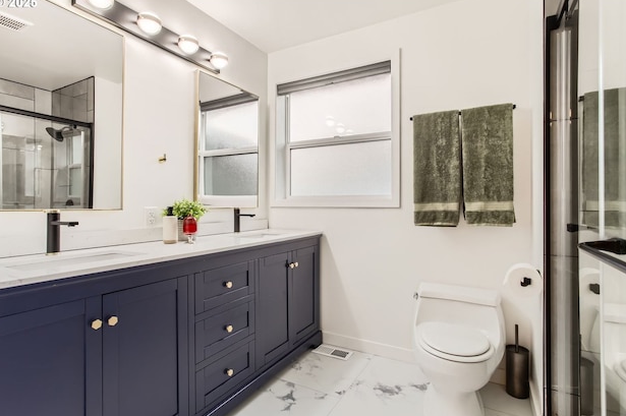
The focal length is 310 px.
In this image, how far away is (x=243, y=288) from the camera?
70.0 inches

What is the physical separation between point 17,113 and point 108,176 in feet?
1.43

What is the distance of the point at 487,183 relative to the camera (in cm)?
186

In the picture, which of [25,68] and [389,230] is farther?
[389,230]

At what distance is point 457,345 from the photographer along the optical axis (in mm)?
1526

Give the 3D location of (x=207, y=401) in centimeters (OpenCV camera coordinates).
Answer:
(-52, 94, 153)

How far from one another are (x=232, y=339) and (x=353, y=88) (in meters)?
2.06

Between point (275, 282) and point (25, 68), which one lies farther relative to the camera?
point (275, 282)

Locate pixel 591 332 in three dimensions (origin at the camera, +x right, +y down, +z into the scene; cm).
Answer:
(83, 37, 92)

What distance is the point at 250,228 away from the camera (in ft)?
8.67

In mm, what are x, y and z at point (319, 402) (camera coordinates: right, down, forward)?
(36, 1100, 1770)

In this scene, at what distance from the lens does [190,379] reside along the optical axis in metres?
1.45

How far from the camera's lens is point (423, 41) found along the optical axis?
2.20m

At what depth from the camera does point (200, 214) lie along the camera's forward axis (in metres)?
2.00

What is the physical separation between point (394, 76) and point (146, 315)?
2.13 metres

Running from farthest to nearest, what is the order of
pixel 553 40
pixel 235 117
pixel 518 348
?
1. pixel 235 117
2. pixel 518 348
3. pixel 553 40

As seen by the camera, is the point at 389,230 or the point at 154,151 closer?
the point at 154,151

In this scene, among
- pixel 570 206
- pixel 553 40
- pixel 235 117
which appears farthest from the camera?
pixel 235 117

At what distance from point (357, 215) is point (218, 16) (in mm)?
1777

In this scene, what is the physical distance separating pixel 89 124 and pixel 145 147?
0.31 metres

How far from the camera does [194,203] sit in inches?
78.8

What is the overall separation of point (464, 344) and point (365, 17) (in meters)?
2.23

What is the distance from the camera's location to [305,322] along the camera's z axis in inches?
94.0
